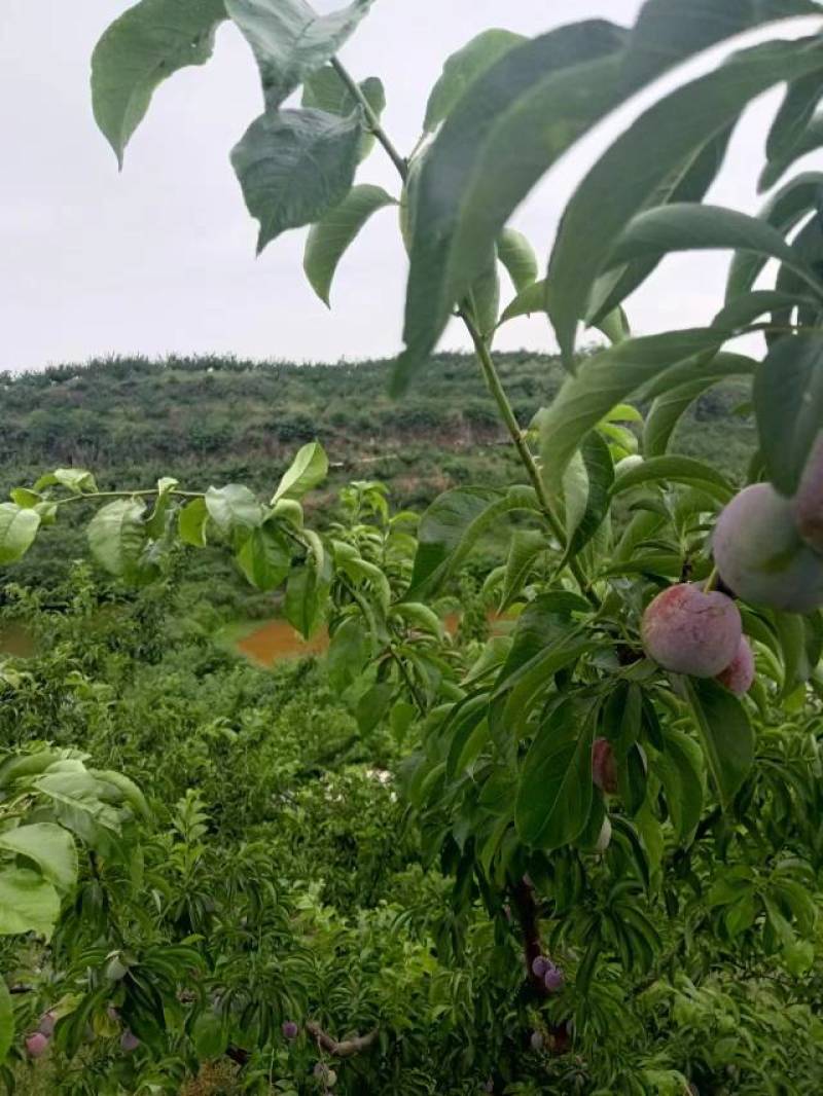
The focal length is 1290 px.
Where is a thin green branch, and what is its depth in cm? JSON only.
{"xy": [480, 356], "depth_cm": 59.7}
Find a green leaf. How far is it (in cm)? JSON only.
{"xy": [496, 166], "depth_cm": 32.3}
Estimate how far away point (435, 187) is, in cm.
34.0
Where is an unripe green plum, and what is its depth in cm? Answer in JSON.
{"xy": [691, 630], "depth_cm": 52.5}
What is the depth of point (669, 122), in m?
0.35
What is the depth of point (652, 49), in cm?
33.5
